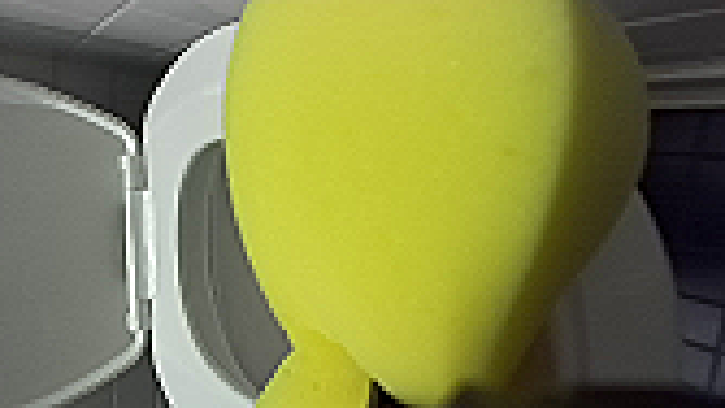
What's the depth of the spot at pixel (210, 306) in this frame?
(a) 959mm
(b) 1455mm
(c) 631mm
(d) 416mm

d

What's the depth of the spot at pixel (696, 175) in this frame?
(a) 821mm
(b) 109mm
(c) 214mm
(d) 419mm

d

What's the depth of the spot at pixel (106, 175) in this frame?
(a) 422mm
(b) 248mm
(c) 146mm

a

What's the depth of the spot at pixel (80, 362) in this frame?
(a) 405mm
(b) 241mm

a

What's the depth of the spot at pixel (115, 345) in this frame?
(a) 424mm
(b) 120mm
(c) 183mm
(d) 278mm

a

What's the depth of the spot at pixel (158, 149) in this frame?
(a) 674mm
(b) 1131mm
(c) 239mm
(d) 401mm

d

